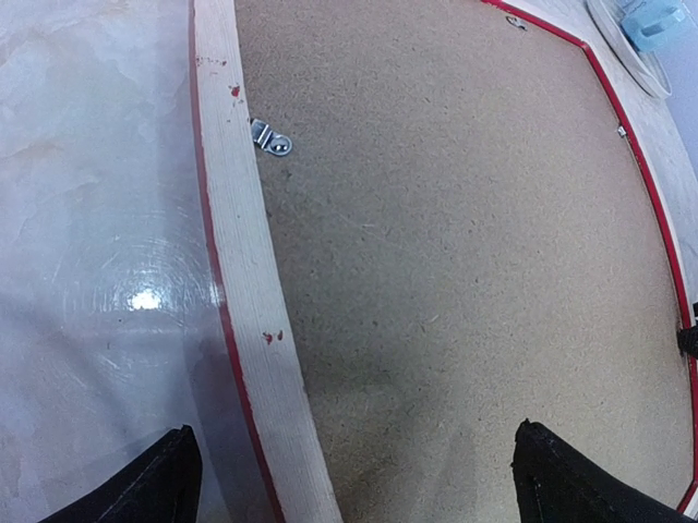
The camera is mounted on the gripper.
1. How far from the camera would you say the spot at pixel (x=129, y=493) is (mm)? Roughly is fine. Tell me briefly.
61 mm, roughly.
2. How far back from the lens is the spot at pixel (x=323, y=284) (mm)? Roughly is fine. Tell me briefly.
Around 117 mm.
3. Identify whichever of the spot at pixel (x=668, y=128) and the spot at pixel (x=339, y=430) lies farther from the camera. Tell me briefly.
Looks like the spot at pixel (x=668, y=128).
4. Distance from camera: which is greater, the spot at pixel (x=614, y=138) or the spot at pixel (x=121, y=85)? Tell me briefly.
That would be the spot at pixel (x=614, y=138).
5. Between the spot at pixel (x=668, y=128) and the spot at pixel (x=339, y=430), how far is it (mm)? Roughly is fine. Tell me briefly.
Straight line: 575 mm.
